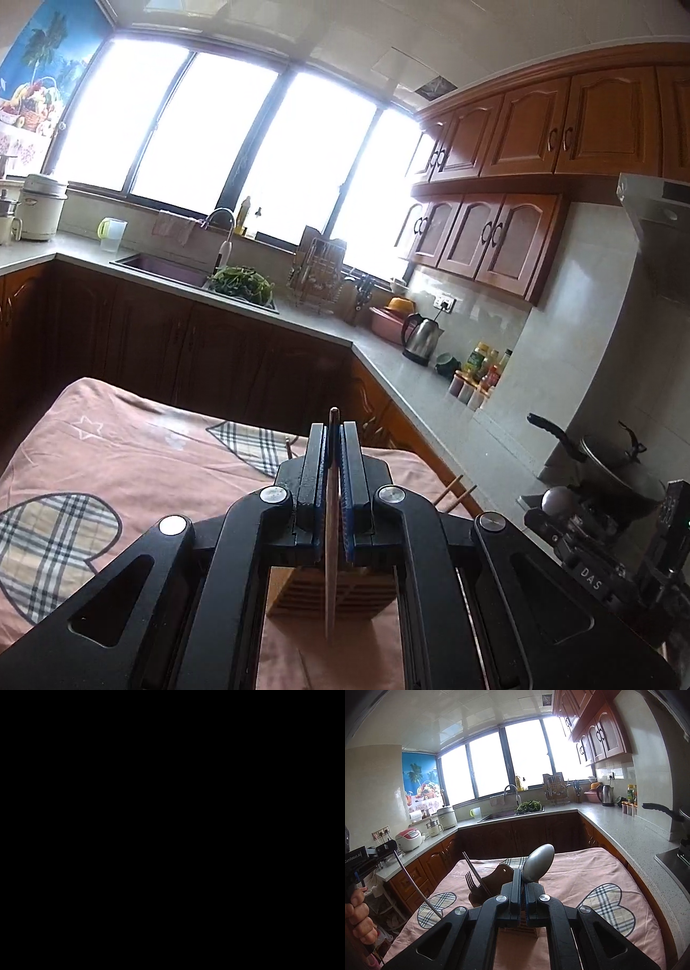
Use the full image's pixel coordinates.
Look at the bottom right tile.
Question: Across, is the metal spoon seen at (x=539, y=863) bigger than 1.2 in?
A) Yes
B) No
Answer: B) No

Question: How far away from the viewer does the wooden holder seen at (x=496, y=879) sit?
A) 12 in
B) 22 in
Answer: A) 12 in

Question: the depth at the metal spoon seen at (x=539, y=863)?
A) 6 in
B) 4 in
Answer: B) 4 in

